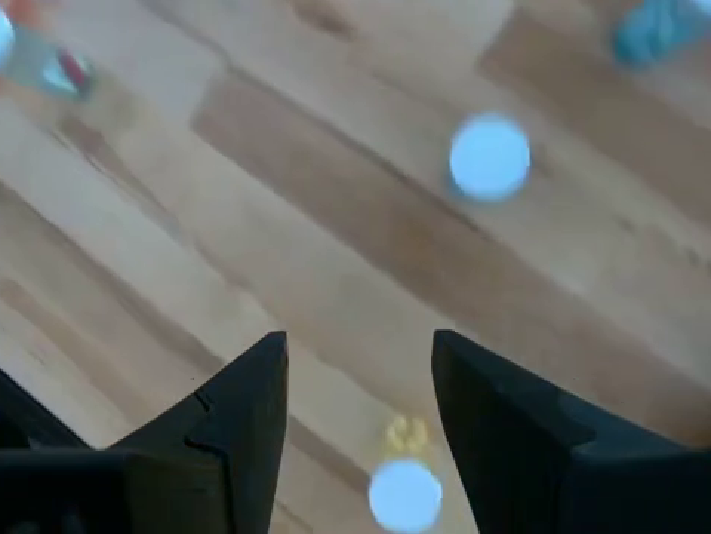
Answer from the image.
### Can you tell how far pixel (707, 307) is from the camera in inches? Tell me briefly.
Estimated at 8.8 inches.

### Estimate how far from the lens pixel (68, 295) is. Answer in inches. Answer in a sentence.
It's roughly 10.2 inches from the lens.

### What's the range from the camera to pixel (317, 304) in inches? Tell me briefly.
About 9.6 inches from the camera.

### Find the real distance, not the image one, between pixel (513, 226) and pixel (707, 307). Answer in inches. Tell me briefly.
roughly 3.6 inches

